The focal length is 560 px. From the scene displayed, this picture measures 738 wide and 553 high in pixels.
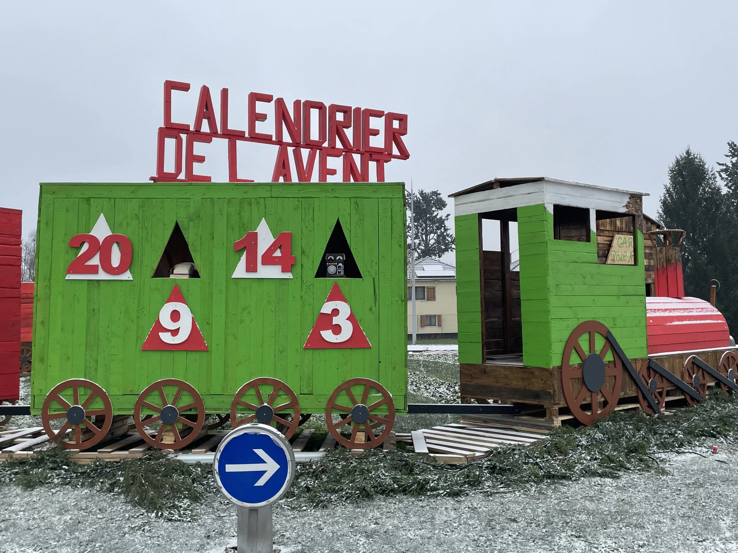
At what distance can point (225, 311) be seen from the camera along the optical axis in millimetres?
6664

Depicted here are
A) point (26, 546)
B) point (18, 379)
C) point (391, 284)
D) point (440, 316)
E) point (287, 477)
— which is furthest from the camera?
point (440, 316)

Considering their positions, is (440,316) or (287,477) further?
(440,316)

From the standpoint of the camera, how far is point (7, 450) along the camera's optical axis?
22.1 ft

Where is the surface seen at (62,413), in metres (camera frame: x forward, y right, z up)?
(6.52, -3.58, -1.60)

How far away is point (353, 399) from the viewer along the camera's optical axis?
652 centimetres

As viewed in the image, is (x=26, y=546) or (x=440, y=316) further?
(x=440, y=316)

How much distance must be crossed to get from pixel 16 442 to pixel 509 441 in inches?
256

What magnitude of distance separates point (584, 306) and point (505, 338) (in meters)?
1.77

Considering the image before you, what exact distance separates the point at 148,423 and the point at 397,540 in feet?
11.7

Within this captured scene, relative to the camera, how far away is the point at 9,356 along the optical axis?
7.63 metres

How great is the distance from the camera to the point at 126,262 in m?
6.66

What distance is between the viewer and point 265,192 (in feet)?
22.1

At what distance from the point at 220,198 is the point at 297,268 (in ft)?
4.15

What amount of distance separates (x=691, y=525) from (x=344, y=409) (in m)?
3.54

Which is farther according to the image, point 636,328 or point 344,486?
point 636,328

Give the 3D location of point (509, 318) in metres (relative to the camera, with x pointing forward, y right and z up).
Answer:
(9.53, 2.41, -0.71)

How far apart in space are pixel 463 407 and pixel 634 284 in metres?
3.45

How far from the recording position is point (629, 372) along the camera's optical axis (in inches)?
337

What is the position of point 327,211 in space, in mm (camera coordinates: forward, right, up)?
(6723, -502, 780)

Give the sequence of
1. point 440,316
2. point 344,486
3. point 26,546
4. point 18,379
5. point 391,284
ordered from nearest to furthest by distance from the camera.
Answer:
1. point 26,546
2. point 344,486
3. point 391,284
4. point 18,379
5. point 440,316

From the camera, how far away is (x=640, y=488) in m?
5.67

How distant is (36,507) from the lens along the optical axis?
5219 millimetres
